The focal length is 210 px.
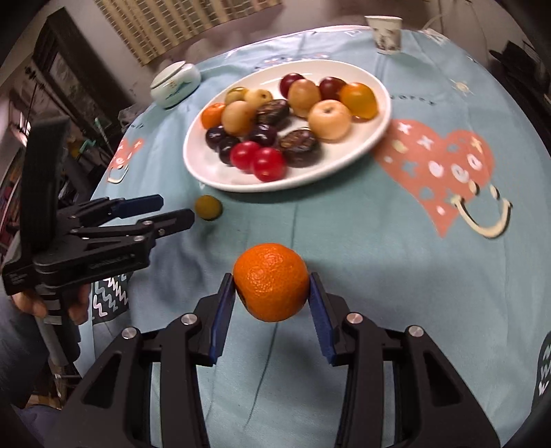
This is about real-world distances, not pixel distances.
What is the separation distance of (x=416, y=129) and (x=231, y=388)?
0.308 meters

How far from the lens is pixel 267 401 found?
0.121 meters

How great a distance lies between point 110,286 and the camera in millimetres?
233

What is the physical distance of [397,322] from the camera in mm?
120

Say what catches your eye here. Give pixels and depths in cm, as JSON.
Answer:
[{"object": "small fruit", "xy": [207, 207], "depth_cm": 20.3}]

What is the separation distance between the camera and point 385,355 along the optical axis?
0.060 meters

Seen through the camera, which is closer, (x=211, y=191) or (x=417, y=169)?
(x=417, y=169)

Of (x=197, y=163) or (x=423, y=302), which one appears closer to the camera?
(x=423, y=302)

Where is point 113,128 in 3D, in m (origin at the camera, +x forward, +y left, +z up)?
(1.135, 1.209, 0.730)

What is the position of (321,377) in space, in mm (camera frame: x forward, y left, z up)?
(121, -35, -109)

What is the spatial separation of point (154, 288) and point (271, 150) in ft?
0.617

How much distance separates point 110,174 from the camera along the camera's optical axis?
0.352 m

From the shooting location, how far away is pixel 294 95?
0.651ft

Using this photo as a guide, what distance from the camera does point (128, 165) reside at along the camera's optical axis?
353 millimetres

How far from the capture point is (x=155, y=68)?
0.919m

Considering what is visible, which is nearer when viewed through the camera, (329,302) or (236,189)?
(329,302)

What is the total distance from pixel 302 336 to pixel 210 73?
0.586m

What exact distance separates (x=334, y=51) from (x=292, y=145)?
1.038 feet
